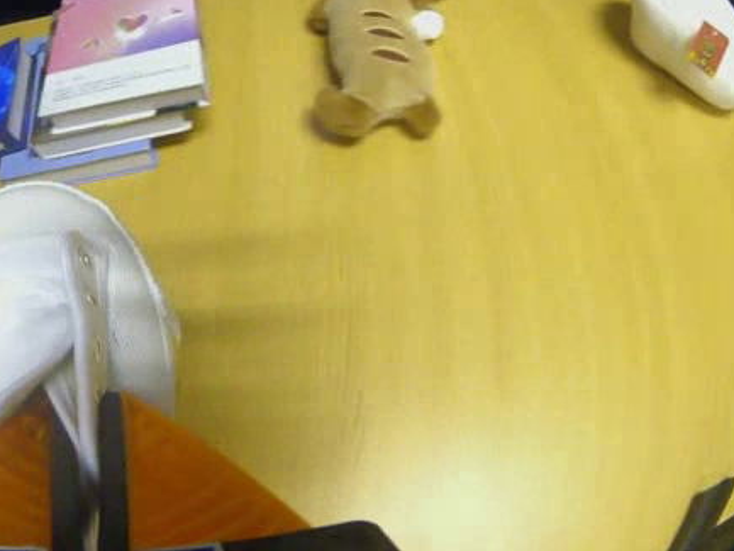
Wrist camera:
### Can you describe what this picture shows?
A light wooden table holds a stack of books, a brown striped soft toy, a white item with a red sticker and a white hat-like fabric item with metal eyelets, with parts of a black and orange gripper at the bottom.

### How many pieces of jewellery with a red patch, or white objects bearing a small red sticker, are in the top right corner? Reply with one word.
One

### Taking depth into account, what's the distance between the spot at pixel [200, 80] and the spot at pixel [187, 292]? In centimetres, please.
About 21.0cm apart.

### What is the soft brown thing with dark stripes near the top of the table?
A stuffed animal toy

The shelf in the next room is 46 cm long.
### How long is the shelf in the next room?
The shelf in the next room is 46 cm long.

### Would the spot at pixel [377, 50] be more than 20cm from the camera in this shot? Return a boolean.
true

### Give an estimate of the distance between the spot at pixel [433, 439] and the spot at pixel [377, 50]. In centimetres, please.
About 38.5cm apart.

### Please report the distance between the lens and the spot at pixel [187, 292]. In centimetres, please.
The spot at pixel [187, 292] sits about 45.1cm away.

